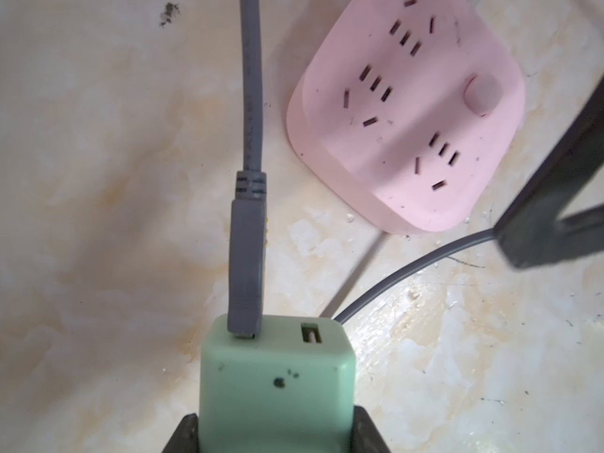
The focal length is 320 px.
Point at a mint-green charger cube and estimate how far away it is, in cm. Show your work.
Pixel: (277, 380)
Opposite edges: (199, 412), (352, 419)
Apparent span = √((352 − 199)² + (419 − 412)²) = 153 px
Real span ≈ 3.9 cm
Depth = focal length × real span / apparent span = 320 × 3.9 / 153 = 8.2 cm
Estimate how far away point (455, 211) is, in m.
0.145
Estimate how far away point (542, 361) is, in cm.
19.3
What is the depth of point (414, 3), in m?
0.140
